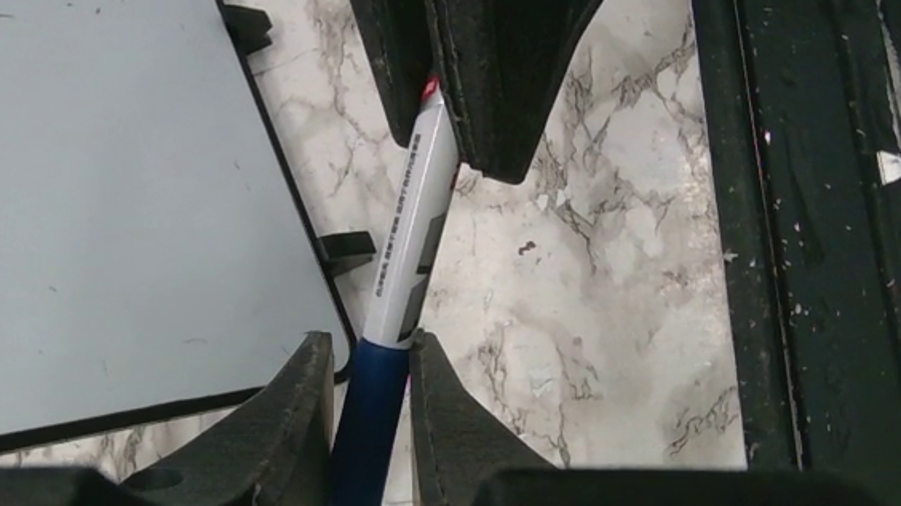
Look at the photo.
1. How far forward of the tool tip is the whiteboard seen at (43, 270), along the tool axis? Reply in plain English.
79 mm or so.
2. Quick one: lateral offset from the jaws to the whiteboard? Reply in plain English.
Roughly 124 mm to the left.
